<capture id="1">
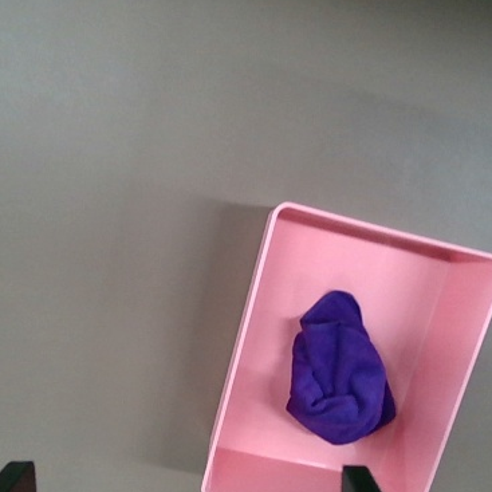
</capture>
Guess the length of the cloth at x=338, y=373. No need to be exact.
15 cm
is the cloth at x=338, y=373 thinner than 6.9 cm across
no
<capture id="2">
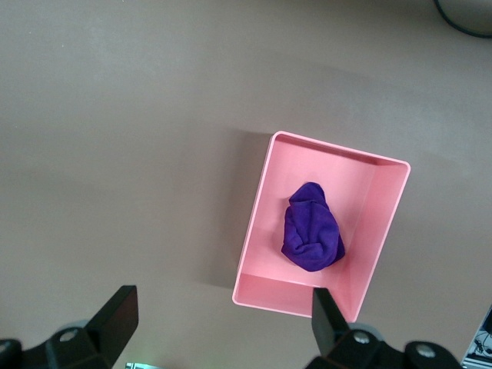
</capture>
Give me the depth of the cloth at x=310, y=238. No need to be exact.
57 cm
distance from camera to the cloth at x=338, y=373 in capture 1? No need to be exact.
58 cm
